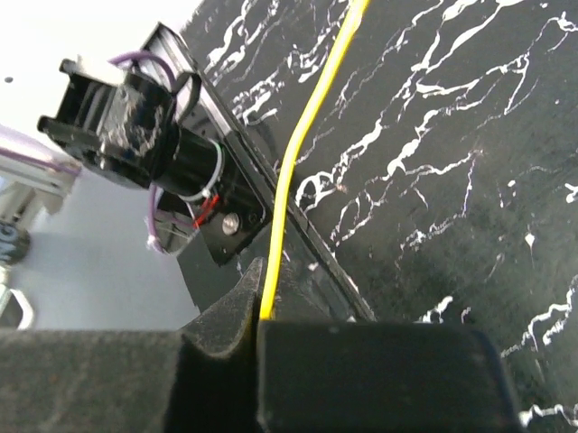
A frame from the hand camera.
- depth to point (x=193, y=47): 50.9cm
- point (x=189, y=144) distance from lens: 34.4cm
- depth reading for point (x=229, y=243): 34.9cm
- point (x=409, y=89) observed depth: 28.6cm
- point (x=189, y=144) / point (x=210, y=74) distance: 16.0cm
